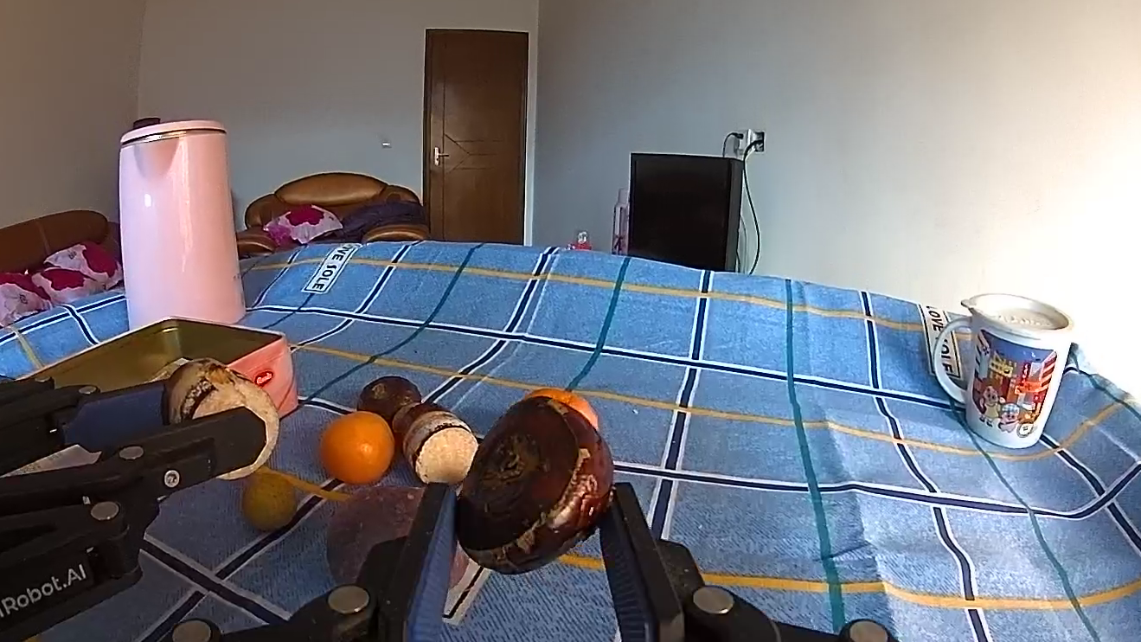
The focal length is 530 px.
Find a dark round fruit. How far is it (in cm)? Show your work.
Pixel: (535, 492)
Edge pixels: (496, 570), (575, 411)
Size in the image = √((575 − 496)² + (570 − 411)²) = 178 px
Real size ≈ 3.8 cm
Distance from the camera = focal length × real size ÷ size in the image = 530 × 3.8 ÷ 178 = 11.3 cm
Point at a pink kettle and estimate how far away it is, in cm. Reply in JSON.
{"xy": [174, 169], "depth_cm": 39.9}
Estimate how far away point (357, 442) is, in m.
0.244
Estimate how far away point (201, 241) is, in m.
0.444
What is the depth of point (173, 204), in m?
0.410
